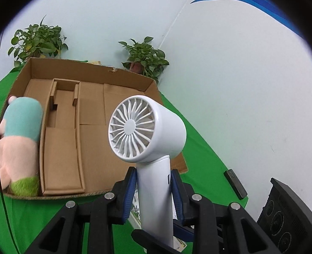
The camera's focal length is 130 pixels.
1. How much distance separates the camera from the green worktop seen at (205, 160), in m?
0.54 m.
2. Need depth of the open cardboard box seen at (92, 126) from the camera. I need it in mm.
Close to 307 mm.
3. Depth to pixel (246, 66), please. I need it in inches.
It's about 20 in away.
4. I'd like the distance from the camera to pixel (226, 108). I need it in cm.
62 cm.
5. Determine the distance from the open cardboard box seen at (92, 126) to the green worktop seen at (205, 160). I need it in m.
Somewhere around 0.47 m.
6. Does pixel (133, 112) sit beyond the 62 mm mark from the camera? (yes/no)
yes
